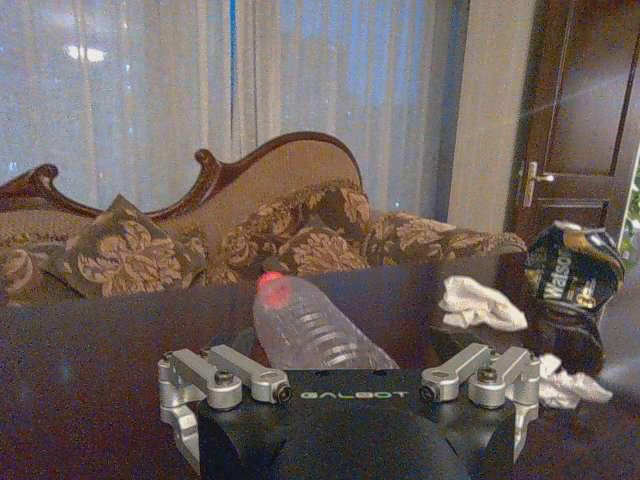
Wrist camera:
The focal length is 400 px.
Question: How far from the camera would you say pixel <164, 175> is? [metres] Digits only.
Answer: 2.175

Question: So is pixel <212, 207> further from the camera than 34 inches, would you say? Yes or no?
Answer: yes

